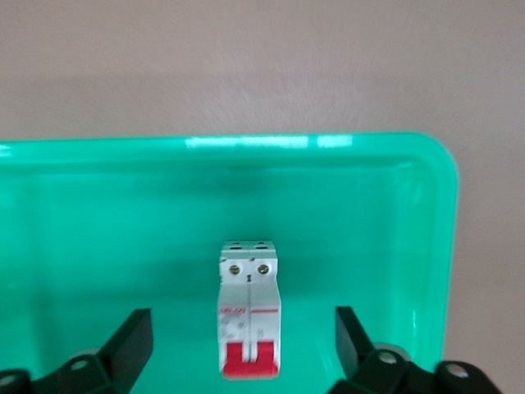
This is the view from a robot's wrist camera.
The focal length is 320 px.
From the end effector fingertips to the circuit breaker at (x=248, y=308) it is 1.2 centimeters.
